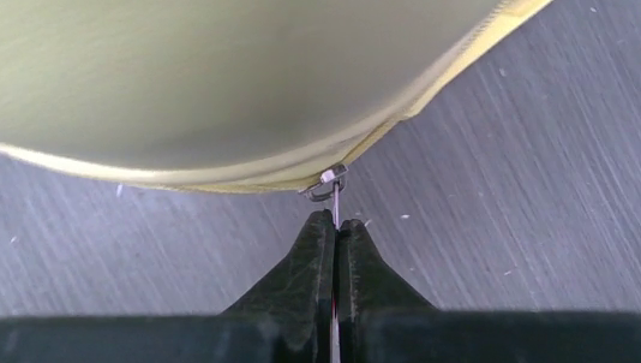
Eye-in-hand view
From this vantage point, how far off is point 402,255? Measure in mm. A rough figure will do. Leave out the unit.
259

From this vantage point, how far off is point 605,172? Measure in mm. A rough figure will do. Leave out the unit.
270

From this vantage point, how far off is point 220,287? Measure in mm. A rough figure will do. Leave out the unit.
251

